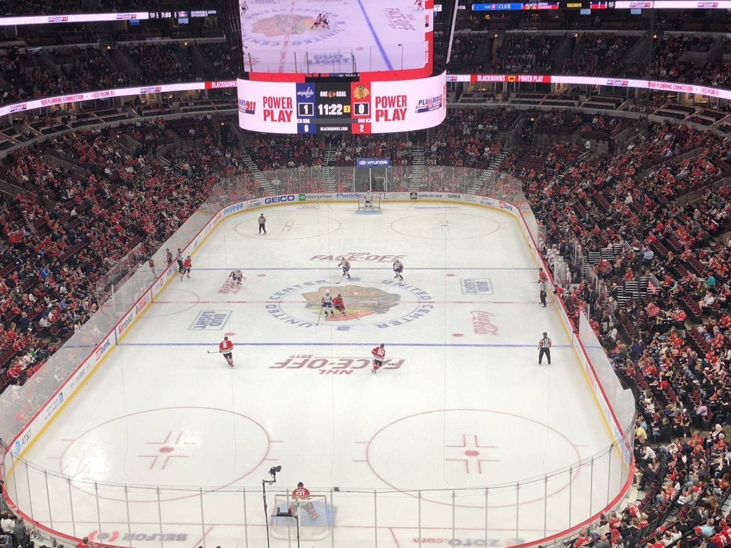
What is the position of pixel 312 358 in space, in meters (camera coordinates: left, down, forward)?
(1.41, 2.23, 24.07)

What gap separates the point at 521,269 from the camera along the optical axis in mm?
31892

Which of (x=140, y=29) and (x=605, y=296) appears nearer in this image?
(x=605, y=296)

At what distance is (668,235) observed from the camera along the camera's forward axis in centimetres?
2911

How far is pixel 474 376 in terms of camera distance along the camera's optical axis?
22629mm

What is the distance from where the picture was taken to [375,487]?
1749 centimetres

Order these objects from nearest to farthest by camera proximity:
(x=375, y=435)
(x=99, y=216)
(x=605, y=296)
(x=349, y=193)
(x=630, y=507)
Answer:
(x=630, y=507)
(x=375, y=435)
(x=605, y=296)
(x=99, y=216)
(x=349, y=193)

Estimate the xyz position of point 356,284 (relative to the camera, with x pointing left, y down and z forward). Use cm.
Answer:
(32, 34, 3064)

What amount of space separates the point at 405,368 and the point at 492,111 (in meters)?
27.4

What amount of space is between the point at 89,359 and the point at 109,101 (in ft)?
82.8

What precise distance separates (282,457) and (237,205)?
23.4 m

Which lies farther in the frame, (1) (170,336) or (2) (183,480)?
(1) (170,336)

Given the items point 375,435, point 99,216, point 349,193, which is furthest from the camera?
point 349,193

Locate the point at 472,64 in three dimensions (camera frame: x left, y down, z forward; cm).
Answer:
(-577, -1136, 4866)

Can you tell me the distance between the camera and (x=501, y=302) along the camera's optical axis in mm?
28438

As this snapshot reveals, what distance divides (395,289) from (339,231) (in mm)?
8339

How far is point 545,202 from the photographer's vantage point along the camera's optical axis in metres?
36.2

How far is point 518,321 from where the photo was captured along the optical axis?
1050 inches

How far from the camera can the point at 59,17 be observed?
39309 mm

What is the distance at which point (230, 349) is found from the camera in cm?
2296

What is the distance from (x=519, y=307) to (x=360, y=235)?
34.4 ft

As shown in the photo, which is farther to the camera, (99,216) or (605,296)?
(99,216)

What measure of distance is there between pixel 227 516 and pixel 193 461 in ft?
8.12
